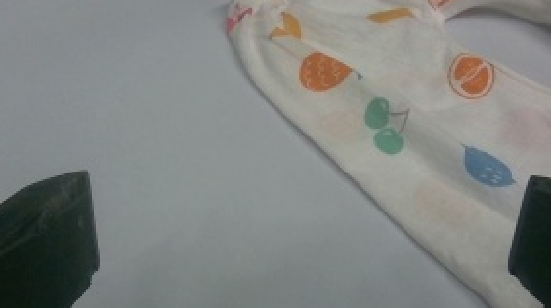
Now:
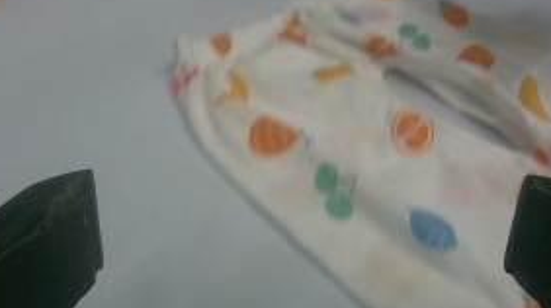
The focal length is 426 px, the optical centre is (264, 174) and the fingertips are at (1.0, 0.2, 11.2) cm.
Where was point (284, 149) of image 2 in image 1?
[335, 83]
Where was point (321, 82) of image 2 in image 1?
[377, 24]
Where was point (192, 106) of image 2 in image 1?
[244, 44]
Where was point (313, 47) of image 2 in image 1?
out of view
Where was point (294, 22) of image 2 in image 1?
out of view
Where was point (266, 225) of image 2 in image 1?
[313, 152]
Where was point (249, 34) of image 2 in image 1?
out of view
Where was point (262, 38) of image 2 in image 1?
out of view
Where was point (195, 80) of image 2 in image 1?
[248, 20]
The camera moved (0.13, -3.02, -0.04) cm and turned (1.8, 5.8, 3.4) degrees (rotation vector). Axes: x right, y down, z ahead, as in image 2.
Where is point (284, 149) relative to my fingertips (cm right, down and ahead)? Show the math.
Match in image 1: (335, 83)
Lens distortion: small
Without the rotation = (335, 83) rotated by (-1.8, -5.8, -3.4) degrees = (286, 95)
Parallax in y = 95 - 149 = -54 px
Pixels from centre = 95 - 174 = -79 px
Depth = (focal length × move down - pixels from centre × move ahead) / parallax = (426 × (-3.02) - (-79) × (-0.04)) / (-54) = (-1286.52 - 3.16) / (-54) = -1289.68 / (-54) = 23.9 cm
Right of the camera = (x - centre x) × depth / focal length = (284 - 264) × 23.9 / 426 = 1.1 cm
Down from the camera = (y - centre y) × depth / focal length = (149 - 174) × 23.9 / 426 = -1.4 cm
From the fingertips = (right, down, depth) - fingertips = (1.1, -1.4, 23.9) - (1.0, 0.2, 11.2) = (0.1, -1.6, 12.7) cm
Between the fingers? no
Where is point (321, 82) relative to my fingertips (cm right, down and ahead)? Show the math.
Match in image 1: (377, 24)
Lens distortion: small
Without the rotation = (377, 24) rotated by (-1.8, -5.8, -3.4) degrees = (323, 37)
Parallax in y = 37 - 82 = -45 px
Pixels from centre = 37 - 174 = -137 px
Depth = (focal length × move down - pixels from centre × move ahead) / parallax = (426 × (-3.02) - (-137) × (-0.04)) / (-45) = (-1286.52 - 5.48) / (-45) = -1292 / (-45) = 28.7 cm
Right of the camera = (x - centre x) × depth / focal length = (321 - 264) × 28.7 / 426 = 3.8 cm
Down from the camera = (y - centre y) × depth / focal length = (82 - 174) × 28.7 / 426 = -6.2 cm
From the fingertips = (right, down, depth) - fingertips = (3.8, -6.2, 28.7) - (1.0, 0.2, 11.2) = (2.8, -6.4, 17.5) cm
Between the fingers? no
